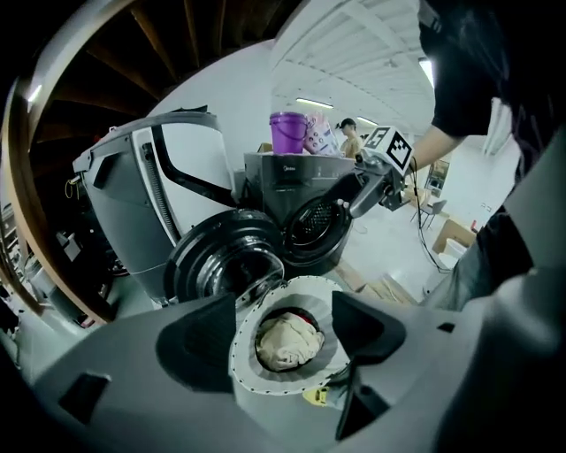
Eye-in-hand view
Prompt: is the camera less than 62 cm away from the surface at (227, 220)
Reply YES or NO.
Response: YES.

Prompt: What's the depth to the surface at (194, 157)? Give it in cm. Tell me briefly.
Response: 42.8 cm.

Prompt: At what distance from the camera does the purple plastic bucket appear? Give it in cm. Tell me briefly.
Response: Estimated at 47.1 cm.

